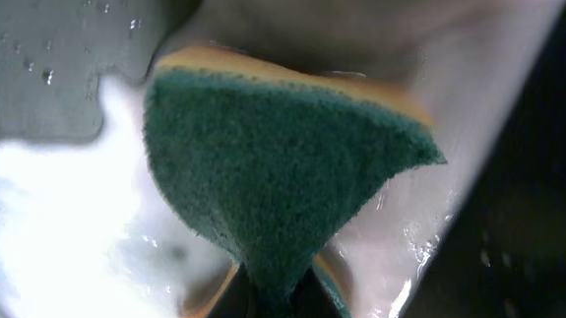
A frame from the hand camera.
Camera distance of the spot at <104, 83> (cm)? A rough figure will do. Answer: About 8 centimetres from the camera.
Can you tell how much farther the camera is from the spot at <165, 251> than from the spot at <237, 317> (cm)? A rough figure will do. Answer: Estimated 5 centimetres.
Which is farther away in this picture, the spot at <403, 32> or the spot at <176, 248>? Answer: My answer is the spot at <176, 248>.
Let me know the depth of the spot at <328, 310>. Answer in cm. A rough figure will do. Answer: About 6 centimetres.
Estimate depth: the spot at <150, 8>. Answer in cm. A rough figure will do. Answer: About 8 centimetres.
